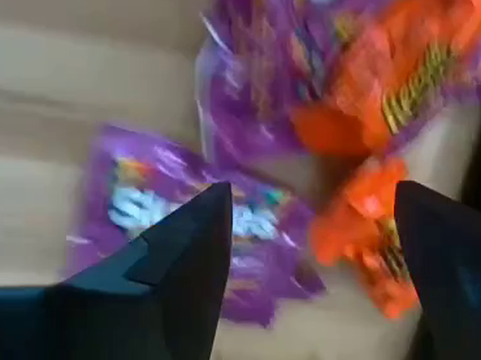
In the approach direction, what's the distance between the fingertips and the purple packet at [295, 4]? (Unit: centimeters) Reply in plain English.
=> Approx. 5.0 cm.
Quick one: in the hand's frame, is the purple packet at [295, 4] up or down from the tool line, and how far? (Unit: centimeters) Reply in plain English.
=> Looks like 4.5 cm up.
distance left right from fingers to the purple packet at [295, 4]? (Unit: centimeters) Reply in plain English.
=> From here, 0.7 cm left.
